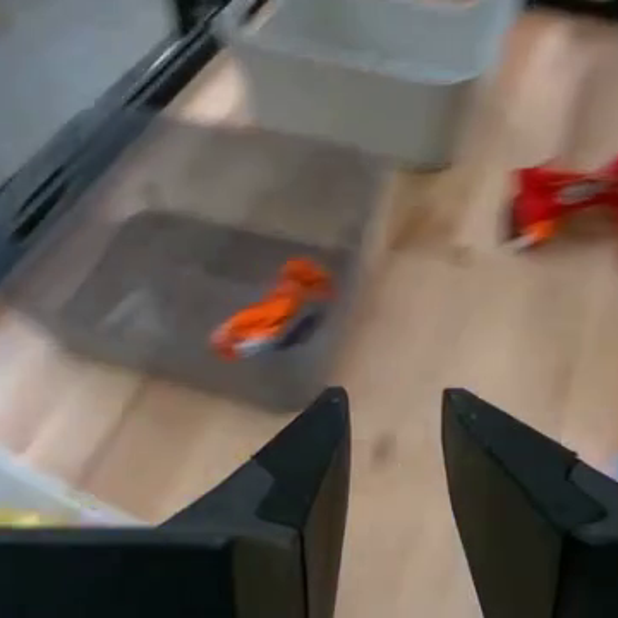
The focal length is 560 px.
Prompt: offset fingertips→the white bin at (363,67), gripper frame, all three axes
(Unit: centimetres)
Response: Move the gripper 0.1 cm left, 8.3 cm up and 29.4 cm forward.

